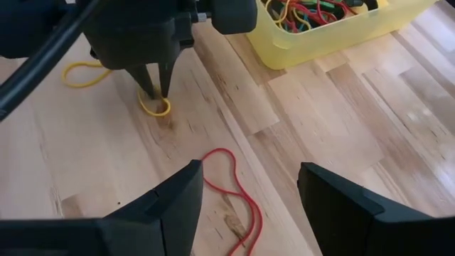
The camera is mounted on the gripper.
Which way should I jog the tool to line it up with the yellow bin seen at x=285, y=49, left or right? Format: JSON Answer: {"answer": "right"}
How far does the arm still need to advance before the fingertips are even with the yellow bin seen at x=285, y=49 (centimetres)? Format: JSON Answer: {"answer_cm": 15.0}
